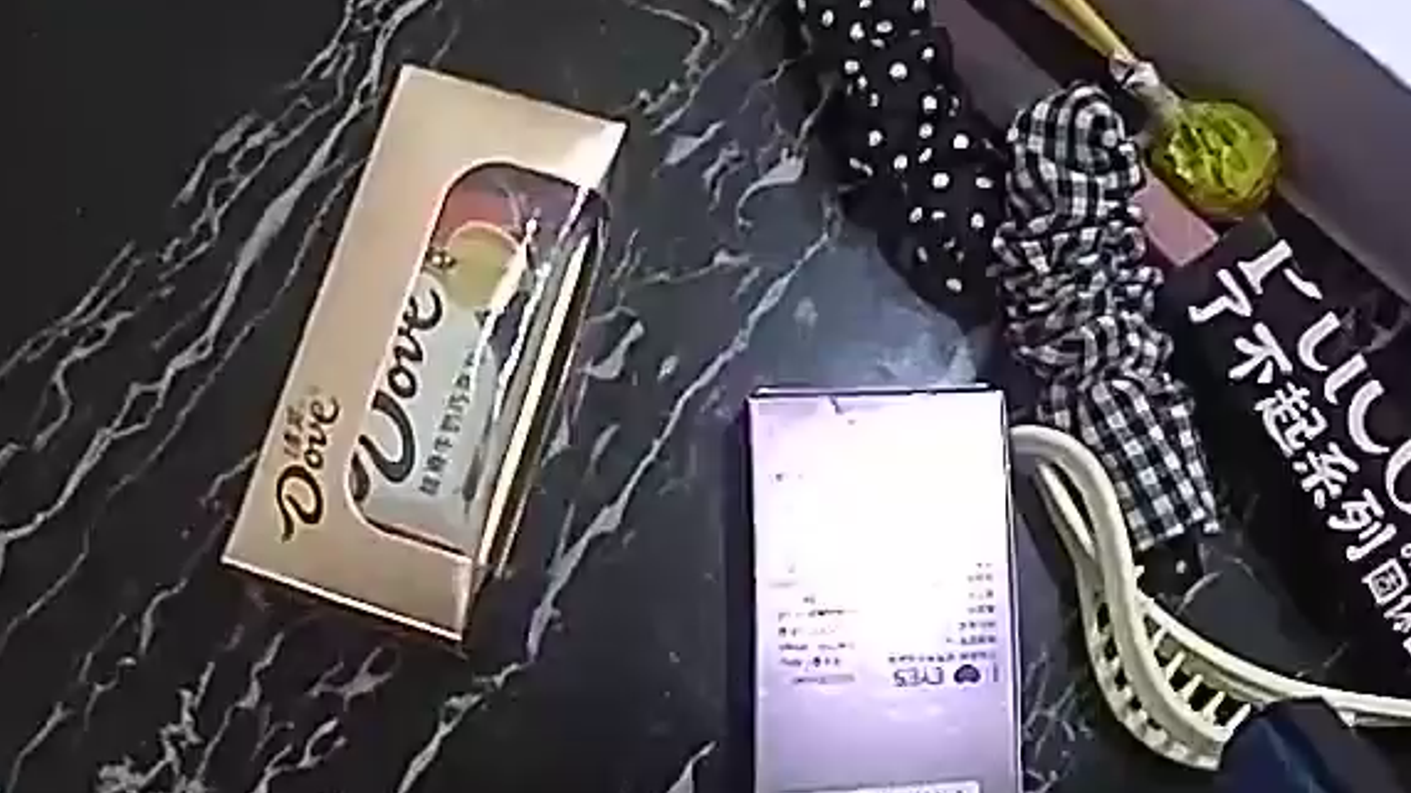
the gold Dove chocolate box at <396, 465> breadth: 4.4 cm
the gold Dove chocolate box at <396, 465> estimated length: 9.7 cm
